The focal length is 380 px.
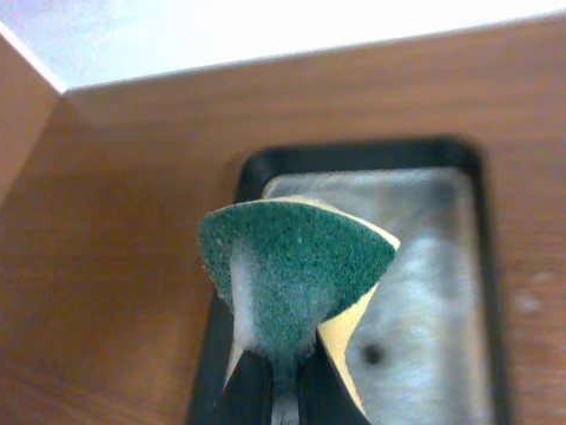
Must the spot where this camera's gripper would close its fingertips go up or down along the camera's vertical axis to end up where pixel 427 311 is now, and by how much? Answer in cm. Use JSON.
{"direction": "down", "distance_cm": 3.4}

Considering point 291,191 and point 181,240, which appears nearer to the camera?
point 291,191

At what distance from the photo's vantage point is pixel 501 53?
1.162 feet

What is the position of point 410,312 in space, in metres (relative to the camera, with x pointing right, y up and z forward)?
(0.089, -0.069, 0.263)

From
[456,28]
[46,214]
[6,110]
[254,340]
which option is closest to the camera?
[254,340]

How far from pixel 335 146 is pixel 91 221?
277mm

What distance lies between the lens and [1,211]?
47.4cm

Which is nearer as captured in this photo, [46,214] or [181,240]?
[181,240]

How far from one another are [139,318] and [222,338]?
100mm

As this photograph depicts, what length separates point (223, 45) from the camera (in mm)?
453

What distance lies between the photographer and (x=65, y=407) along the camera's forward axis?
31.7 cm

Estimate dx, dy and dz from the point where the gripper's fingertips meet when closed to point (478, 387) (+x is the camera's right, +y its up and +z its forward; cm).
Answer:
(11.9, -7.3, 13.5)

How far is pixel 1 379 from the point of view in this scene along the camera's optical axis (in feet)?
1.152

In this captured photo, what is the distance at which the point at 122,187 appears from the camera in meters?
0.427

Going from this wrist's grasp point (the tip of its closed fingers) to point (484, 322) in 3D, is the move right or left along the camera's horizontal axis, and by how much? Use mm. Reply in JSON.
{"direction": "right", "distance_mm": 131}

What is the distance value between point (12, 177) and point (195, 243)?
1.027 feet

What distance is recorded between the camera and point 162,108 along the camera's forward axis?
0.474m

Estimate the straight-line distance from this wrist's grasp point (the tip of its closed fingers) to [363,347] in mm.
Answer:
186

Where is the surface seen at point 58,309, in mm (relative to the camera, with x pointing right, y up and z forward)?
(-217, -94, 370)

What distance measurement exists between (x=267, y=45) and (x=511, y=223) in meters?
0.321

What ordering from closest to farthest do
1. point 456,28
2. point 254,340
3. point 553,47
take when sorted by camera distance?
point 254,340, point 553,47, point 456,28

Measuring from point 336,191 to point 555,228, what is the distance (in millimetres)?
163

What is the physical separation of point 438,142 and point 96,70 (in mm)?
460

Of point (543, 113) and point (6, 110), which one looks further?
point (6, 110)

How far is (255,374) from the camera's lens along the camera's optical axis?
73mm

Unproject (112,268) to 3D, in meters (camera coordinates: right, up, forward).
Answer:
(-0.166, -0.054, 0.374)

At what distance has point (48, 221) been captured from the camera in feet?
1.436
